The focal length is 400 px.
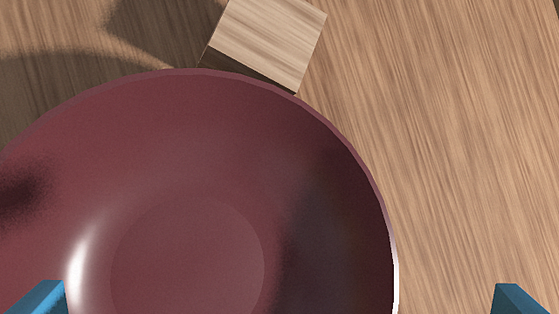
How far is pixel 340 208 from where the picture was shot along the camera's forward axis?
0.216m

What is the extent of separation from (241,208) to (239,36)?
0.093m

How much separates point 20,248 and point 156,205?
0.203 ft

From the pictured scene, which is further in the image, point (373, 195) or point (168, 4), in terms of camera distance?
point (168, 4)

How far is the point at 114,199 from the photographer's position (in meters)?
0.197

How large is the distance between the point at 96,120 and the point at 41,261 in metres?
0.066

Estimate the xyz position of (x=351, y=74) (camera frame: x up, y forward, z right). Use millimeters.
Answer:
(55, 267, 48)

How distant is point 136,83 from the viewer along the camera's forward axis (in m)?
0.166

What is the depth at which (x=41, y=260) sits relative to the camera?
0.569 ft

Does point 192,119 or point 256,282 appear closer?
point 192,119

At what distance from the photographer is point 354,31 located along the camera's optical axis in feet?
0.892

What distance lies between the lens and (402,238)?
10.44 inches

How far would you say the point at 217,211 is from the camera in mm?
218

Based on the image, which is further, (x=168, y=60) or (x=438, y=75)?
(x=438, y=75)

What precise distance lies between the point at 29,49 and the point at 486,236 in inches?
12.33

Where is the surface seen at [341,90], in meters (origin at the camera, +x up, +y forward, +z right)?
(0.044, 0.262, 0.041)

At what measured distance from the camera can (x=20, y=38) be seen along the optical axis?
19.7cm
